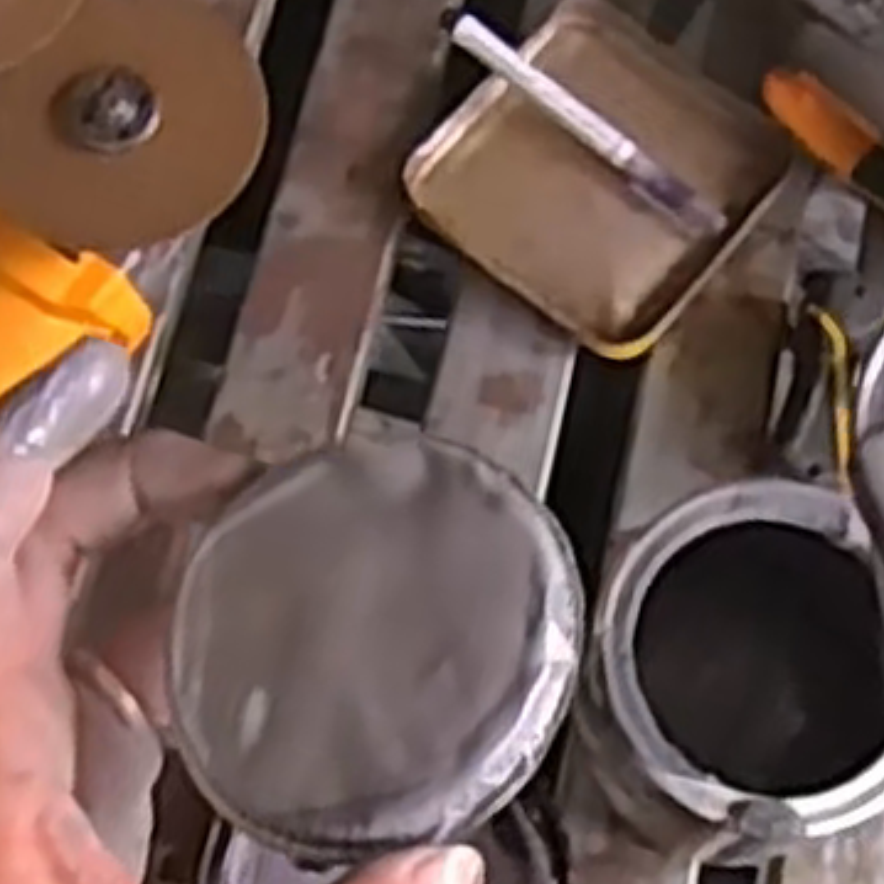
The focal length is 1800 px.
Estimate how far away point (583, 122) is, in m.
0.684
